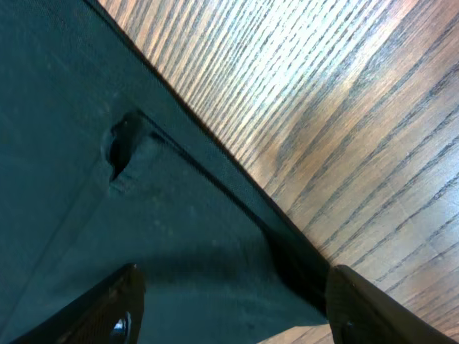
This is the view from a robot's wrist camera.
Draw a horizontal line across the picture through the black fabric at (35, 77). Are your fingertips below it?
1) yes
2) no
1) yes

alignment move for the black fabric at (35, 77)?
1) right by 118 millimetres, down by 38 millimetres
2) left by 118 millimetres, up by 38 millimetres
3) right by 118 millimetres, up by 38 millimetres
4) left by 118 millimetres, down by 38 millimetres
2) left by 118 millimetres, up by 38 millimetres

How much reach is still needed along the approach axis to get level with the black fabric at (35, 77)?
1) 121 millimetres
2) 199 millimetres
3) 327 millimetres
1) 121 millimetres

